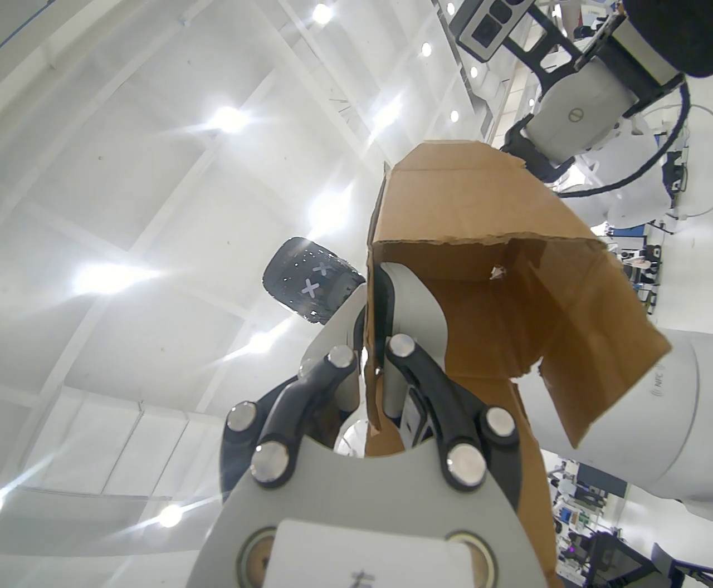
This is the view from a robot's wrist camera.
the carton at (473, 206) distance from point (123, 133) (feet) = 14
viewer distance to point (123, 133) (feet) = 9
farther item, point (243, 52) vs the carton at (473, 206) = point (243, 52)
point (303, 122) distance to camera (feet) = 12
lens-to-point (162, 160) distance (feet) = 10
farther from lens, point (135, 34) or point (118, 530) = point (118, 530)
